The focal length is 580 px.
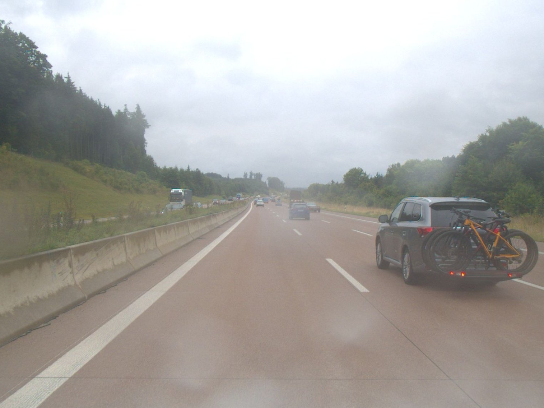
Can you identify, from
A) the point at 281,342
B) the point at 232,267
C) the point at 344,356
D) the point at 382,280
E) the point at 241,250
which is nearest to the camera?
the point at 344,356

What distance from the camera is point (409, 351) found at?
607 centimetres

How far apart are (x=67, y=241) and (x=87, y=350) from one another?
14.1ft

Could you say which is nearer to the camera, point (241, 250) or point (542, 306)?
point (542, 306)

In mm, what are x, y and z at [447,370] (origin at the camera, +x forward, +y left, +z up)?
(5462, -1661, -1494)

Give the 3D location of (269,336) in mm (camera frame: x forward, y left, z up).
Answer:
(6742, 25, -1464)

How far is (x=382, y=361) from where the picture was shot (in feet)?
18.5

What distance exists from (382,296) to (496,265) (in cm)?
214

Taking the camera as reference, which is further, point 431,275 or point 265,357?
point 431,275

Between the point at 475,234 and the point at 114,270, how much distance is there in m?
6.58

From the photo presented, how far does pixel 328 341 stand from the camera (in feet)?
21.1

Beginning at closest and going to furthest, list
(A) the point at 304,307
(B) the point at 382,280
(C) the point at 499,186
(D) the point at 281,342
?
(D) the point at 281,342 → (A) the point at 304,307 → (B) the point at 382,280 → (C) the point at 499,186

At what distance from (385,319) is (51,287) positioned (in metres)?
4.55

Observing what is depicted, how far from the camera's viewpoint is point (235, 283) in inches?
436

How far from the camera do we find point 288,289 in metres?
10.2

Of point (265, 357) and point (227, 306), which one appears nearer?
point (265, 357)

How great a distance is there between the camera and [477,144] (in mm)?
78795

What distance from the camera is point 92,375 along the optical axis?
5180 millimetres

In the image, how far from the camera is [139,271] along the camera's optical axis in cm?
1262

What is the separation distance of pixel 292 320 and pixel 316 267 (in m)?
6.23

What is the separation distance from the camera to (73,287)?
8630 mm

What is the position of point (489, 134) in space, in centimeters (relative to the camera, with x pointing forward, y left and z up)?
(7894, -2977, 908)

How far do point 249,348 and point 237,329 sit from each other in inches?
33.9
